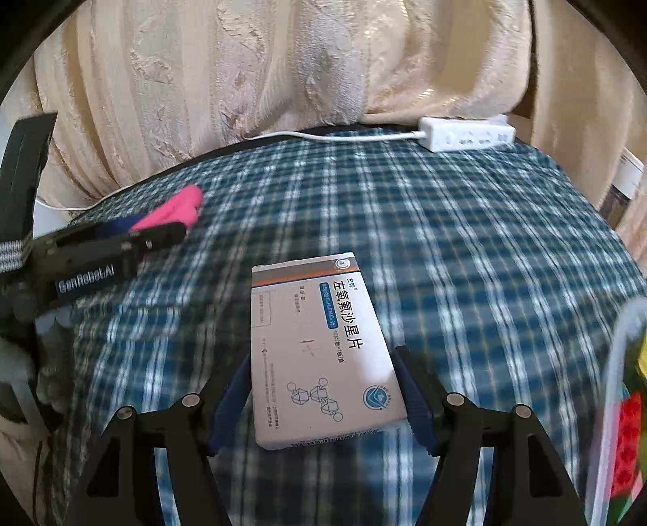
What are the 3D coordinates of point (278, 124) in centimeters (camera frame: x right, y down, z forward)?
(-8.0, -27.5, 35.9)

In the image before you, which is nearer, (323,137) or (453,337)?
(453,337)

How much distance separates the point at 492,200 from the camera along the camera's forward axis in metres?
0.20

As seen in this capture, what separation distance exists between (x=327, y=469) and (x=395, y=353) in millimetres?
66

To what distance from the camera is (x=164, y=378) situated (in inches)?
5.21

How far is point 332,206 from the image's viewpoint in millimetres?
219

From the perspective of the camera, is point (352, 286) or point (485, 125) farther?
point (485, 125)

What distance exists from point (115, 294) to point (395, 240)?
0.27 meters

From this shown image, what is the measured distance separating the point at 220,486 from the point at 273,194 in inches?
10.09

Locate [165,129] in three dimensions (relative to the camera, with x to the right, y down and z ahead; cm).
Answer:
(-30.2, -29.4, 33.0)

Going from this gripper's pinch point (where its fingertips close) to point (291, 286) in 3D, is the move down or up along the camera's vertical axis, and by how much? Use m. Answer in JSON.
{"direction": "up", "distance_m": 0.036}

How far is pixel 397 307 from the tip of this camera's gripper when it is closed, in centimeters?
5.1

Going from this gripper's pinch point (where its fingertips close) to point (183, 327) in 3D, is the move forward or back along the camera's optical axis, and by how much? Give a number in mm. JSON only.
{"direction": "forward", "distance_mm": 27}

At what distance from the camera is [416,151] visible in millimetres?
280

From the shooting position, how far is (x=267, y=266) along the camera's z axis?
0.465ft

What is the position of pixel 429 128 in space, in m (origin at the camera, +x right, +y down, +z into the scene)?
(0.135, -0.202, 0.256)

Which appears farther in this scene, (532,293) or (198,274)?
(198,274)

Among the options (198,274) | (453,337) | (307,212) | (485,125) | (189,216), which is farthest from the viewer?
(485,125)

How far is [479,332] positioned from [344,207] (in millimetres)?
152

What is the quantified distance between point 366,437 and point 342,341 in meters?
0.05

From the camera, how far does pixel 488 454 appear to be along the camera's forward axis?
0.08 m

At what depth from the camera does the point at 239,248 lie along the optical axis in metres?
0.20

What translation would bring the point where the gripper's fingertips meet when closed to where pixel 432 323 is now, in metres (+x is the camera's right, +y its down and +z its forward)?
(0.062, -0.014, 0.007)

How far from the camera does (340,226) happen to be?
199 millimetres

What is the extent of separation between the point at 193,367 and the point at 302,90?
1.214 feet

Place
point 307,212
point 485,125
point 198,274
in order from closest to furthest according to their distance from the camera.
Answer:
1. point 198,274
2. point 307,212
3. point 485,125

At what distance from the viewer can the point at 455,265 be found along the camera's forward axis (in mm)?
158
